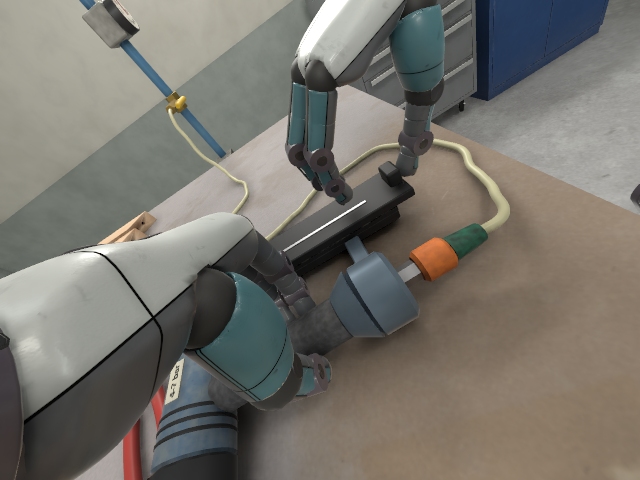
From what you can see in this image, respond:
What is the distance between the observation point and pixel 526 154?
1236 millimetres

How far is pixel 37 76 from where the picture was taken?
4.261ft

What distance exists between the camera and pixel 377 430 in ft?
0.564

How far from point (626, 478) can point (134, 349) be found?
22.0 centimetres

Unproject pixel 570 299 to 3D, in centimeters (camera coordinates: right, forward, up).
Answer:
(17.2, 16.6, -4.1)

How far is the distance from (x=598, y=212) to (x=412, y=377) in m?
0.194

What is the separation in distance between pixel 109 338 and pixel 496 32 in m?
2.042

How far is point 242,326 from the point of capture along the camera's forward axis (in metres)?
0.092

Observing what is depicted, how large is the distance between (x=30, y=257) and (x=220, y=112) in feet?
6.216

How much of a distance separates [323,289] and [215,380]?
0.128m

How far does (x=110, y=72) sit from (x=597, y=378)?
2.086 metres

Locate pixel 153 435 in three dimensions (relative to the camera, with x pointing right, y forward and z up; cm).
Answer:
(-17.6, 25.6, -20.7)

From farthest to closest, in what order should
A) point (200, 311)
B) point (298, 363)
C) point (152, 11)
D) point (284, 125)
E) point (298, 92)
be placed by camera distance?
point (152, 11) → point (284, 125) → point (298, 92) → point (298, 363) → point (200, 311)

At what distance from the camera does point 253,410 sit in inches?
8.75

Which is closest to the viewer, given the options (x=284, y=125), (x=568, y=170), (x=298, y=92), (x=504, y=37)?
(x=298, y=92)

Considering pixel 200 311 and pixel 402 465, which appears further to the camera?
pixel 402 465

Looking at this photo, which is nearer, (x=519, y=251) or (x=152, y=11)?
(x=519, y=251)

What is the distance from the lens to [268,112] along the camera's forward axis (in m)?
1.702

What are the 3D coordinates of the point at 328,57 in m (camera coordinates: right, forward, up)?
(0.005, 0.151, 0.114)

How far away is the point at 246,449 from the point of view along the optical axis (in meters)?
0.205

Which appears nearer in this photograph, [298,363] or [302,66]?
[298,363]

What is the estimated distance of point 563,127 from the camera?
48.44 inches

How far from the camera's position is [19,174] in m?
1.545
